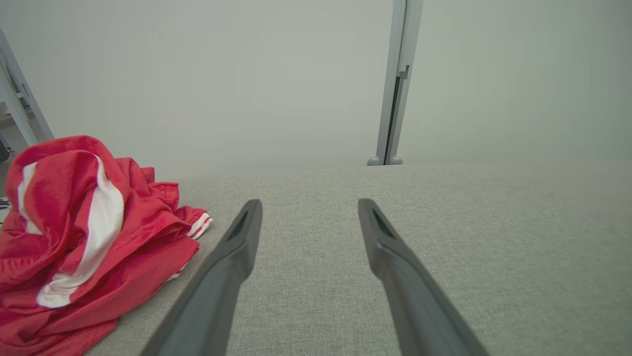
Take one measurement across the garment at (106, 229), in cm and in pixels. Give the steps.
Actual size ≈ 16.4 cm
Endpoints: (106, 148), (106, 334)
Size in pixels = 334 − 148 = 186 px
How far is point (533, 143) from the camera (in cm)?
76.7
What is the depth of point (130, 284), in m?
0.181
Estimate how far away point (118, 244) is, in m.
0.185
